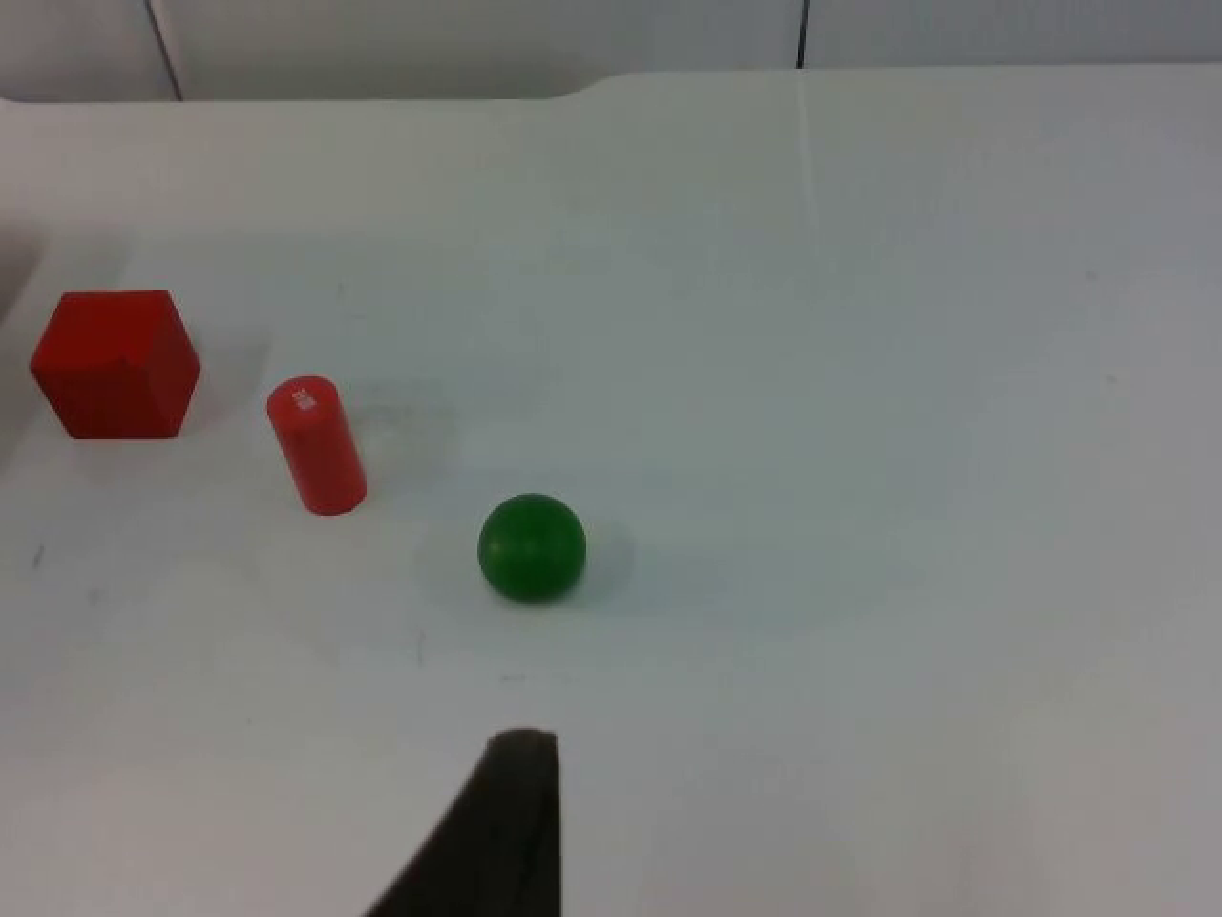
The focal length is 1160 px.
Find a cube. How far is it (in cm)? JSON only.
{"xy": [115, 365], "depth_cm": 50.8}
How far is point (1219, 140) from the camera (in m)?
0.674
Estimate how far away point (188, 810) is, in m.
0.422
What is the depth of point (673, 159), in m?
0.681
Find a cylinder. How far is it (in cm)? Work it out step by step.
Position in the image: (319, 446)
Edge pixels: (286, 459), (351, 432)
Size in the image = sqrt((351 - 286)^2 + (459 - 432)^2) = 70 px
Real size ≈ 2.9 cm
Distance from the camera = focal length * real size / size in the image = 1160 * 2.9 / 70 = 48.1 cm
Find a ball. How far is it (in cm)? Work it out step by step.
Position in the image: (531, 547)
Edge pixels: (478, 548), (587, 548)
Size in the image = 587 - 478 = 109 px
Real size ≈ 4.3 cm
Distance from the camera = focal length * real size / size in the image = 1160 * 4.3 / 109 = 45.8 cm
